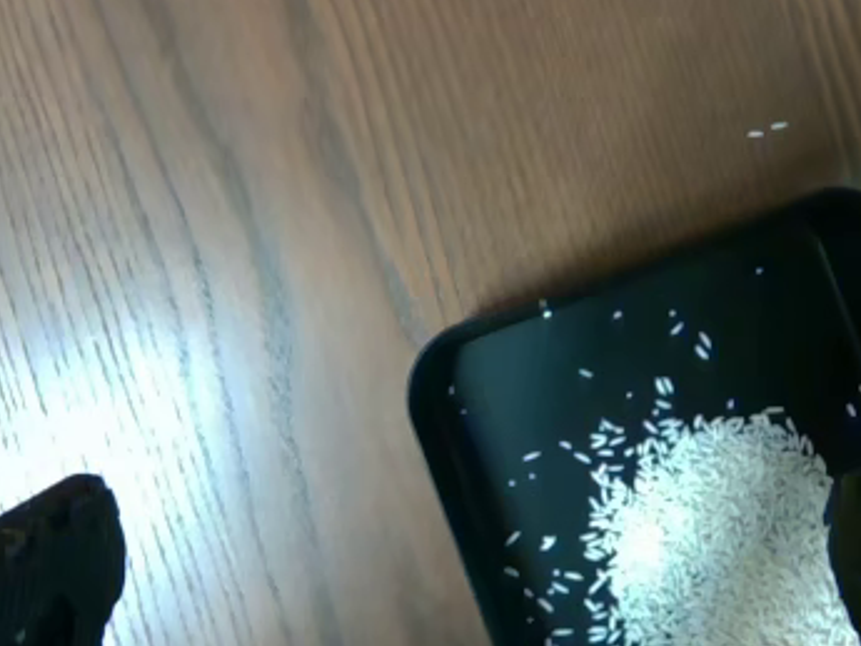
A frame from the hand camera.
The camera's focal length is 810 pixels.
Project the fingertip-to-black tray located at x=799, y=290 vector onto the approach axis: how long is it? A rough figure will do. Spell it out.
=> Eight inches
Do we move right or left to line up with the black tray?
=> Right
